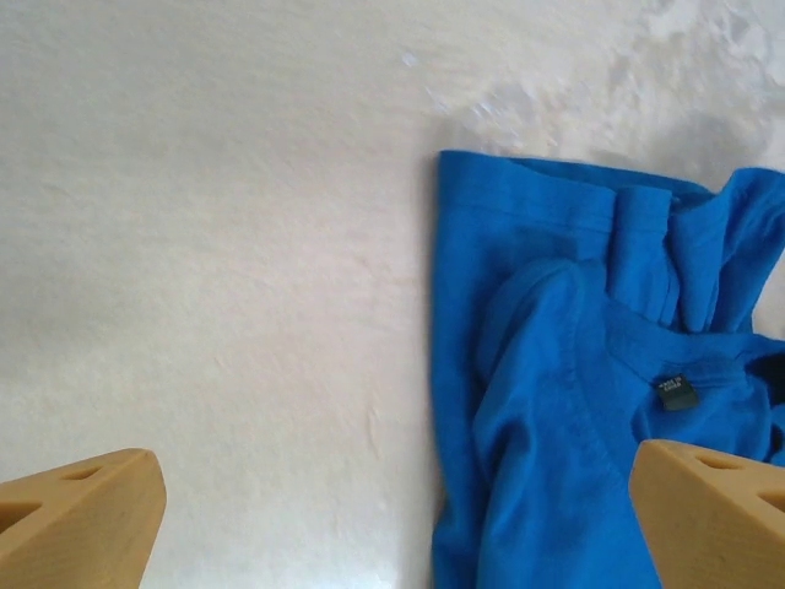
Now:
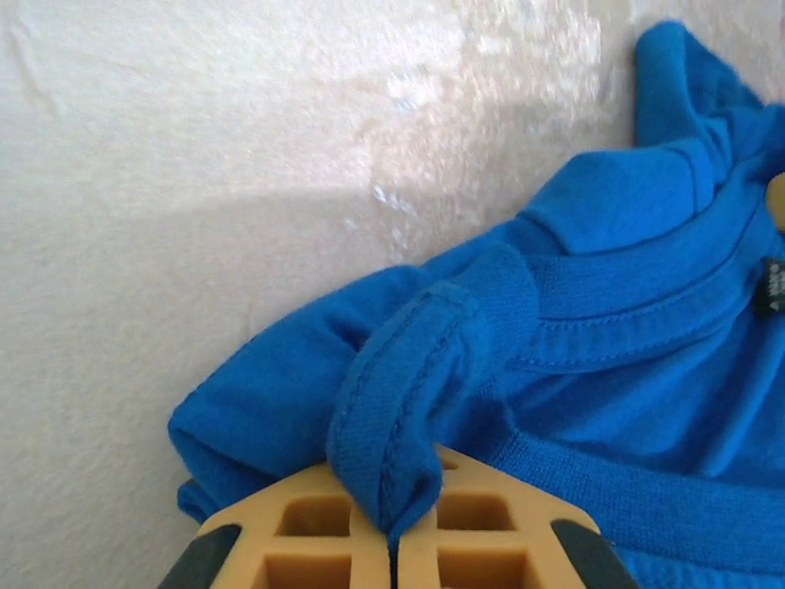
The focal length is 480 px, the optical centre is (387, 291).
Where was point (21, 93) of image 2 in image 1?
[362, 449]
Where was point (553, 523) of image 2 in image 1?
on the gripper
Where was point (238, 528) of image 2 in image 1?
on the gripper
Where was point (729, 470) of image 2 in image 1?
out of view
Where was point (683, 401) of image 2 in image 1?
out of view
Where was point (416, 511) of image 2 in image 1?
on the gripper
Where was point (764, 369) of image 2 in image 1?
out of view
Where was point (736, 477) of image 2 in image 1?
out of view
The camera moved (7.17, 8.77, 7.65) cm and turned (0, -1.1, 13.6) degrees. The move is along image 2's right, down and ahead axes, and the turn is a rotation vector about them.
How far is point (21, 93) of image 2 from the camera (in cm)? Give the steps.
Same point in image 1: (362, 449)
Lens distortion: small
Without the rotation = (362, 449) rotated by (0, 1.1, -13.6) degrees = (409, 449)
Disparity in x = 409 - 21 = 388 px
Pixels from centre = 409 - 387 = 22 px
Depth = (focal length * move right - pixels from centre * move ahead) / disparity = (480 * 7.17 - 22 * 7.65) / 388 = (3441.6 - 168.3) / 388 = 3273.3 / 388 = 8.4 cm
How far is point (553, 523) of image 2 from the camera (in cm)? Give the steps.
Same point in image 1: it moves with the camera, so can't triangulate
Estimated depth ≈ 6.2 cm
